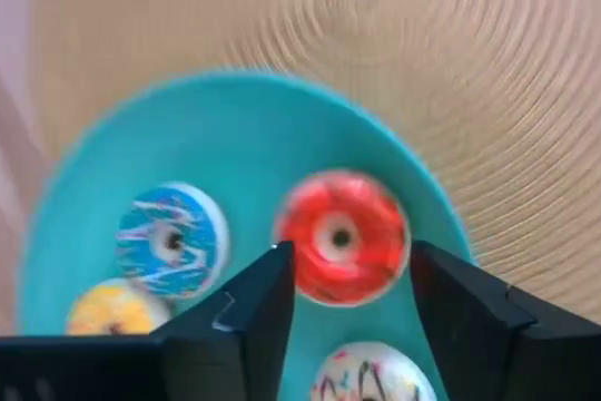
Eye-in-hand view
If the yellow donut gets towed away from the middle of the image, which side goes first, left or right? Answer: Left
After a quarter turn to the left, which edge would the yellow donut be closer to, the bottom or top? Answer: Bottom
